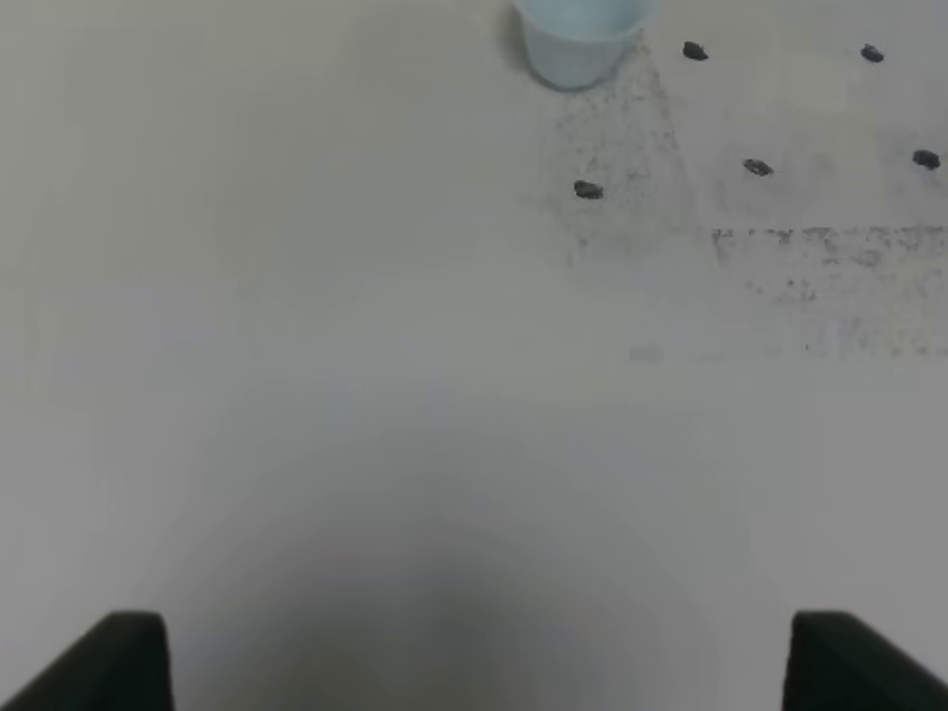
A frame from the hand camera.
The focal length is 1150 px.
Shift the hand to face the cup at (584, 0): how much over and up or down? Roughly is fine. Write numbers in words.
fifty-one millimetres right; twenty-eight millimetres up
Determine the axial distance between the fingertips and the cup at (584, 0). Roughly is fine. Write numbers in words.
three hundred ninety-four millimetres
